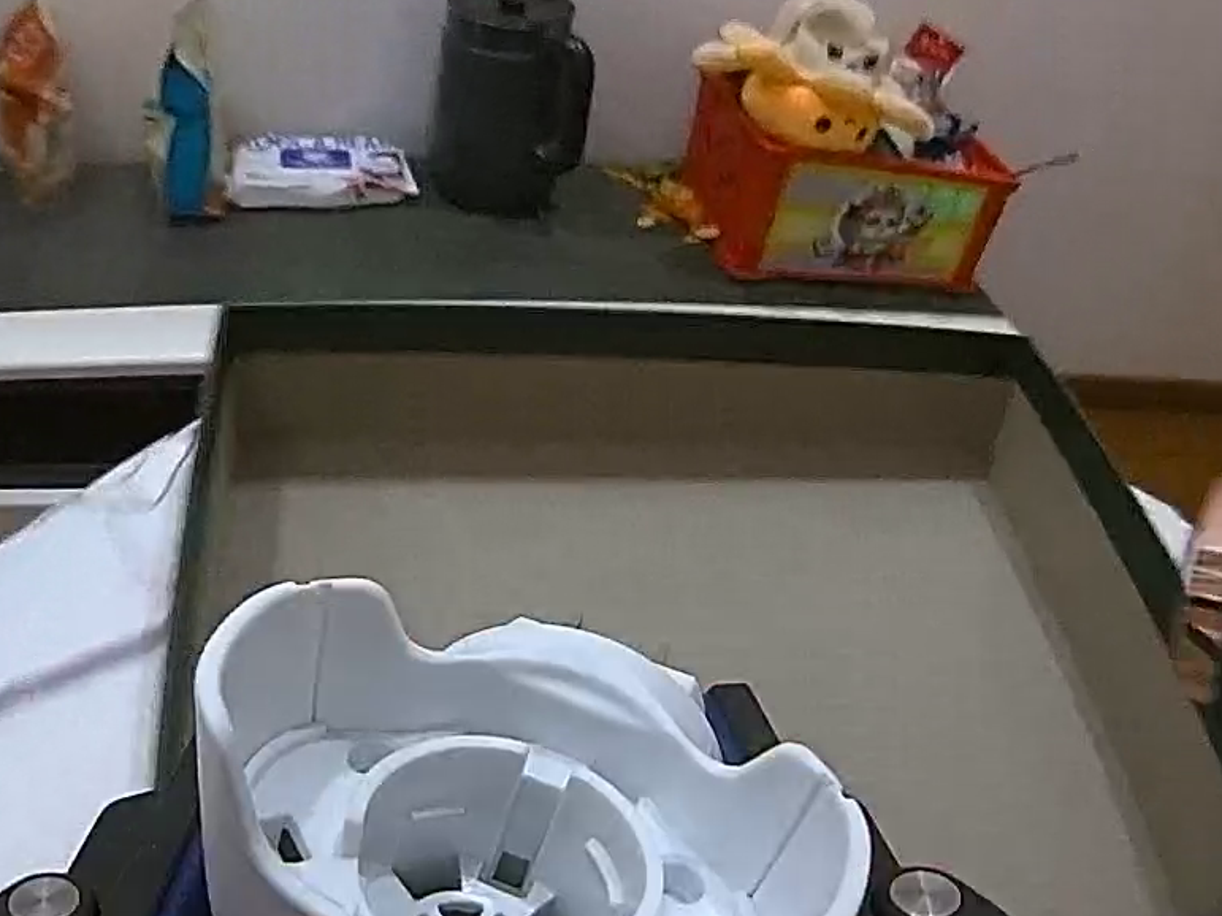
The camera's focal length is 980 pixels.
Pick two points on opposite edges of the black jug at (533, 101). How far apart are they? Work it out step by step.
Actual size ≈ 15.0 cm
Edges: (438, 89), (588, 108)
Apparent size = √((588 − 438)² + (108 − 89)²) = 151 px
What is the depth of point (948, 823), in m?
0.234
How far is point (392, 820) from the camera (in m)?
0.080
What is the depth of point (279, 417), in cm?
29.8
